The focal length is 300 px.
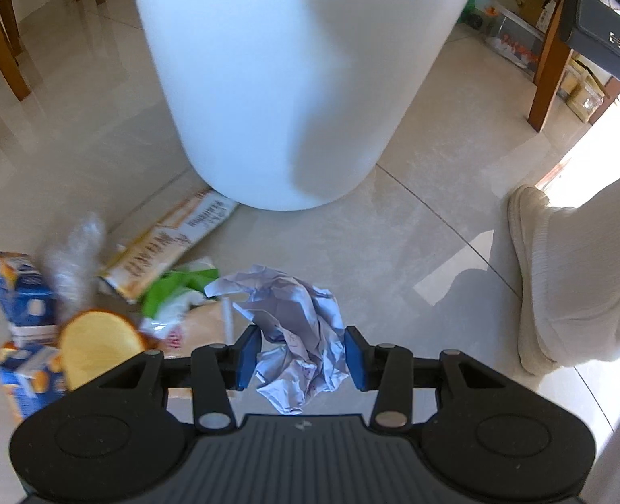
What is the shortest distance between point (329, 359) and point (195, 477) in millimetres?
100

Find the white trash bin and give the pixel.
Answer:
(290, 91)

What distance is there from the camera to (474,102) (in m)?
0.43

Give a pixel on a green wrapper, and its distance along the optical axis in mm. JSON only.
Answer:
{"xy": [178, 289], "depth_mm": 207}

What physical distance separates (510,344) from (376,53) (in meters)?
0.29

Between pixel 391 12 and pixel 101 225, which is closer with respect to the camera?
pixel 391 12

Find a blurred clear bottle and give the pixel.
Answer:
(75,261)

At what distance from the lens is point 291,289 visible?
0.14m

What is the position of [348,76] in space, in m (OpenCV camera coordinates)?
(0.018, -0.081, 0.121)

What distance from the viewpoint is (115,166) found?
0.892 ft

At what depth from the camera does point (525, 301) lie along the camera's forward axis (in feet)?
0.84

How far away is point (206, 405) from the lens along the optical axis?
0.06m

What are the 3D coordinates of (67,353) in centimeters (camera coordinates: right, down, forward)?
(-17.6, 7.3, 15.5)

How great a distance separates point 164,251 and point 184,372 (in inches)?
5.82

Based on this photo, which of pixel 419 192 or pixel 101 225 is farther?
pixel 419 192

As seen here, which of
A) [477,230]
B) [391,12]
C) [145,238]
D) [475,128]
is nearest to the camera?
[391,12]

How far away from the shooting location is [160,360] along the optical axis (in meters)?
0.08

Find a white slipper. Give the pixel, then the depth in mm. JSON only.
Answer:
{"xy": [544, 281], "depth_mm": 211}

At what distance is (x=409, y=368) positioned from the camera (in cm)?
8.2

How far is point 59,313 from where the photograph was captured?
16.8cm

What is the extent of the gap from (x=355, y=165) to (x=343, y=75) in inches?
4.14

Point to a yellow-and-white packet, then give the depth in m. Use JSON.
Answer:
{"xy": [166, 240], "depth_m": 0.216}
